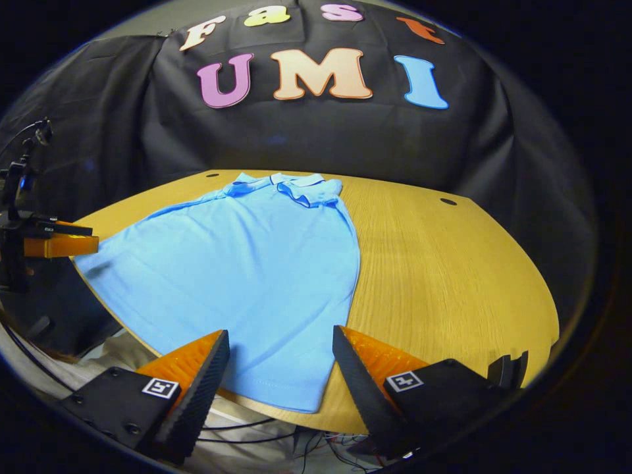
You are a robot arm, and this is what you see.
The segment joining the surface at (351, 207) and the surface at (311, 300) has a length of 28 cm.
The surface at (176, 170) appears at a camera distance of 84 cm.
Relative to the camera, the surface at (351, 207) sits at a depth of 43 cm.
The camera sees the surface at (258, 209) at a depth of 39 cm.
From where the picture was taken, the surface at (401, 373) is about 8 cm away.
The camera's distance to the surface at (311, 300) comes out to 19 cm.
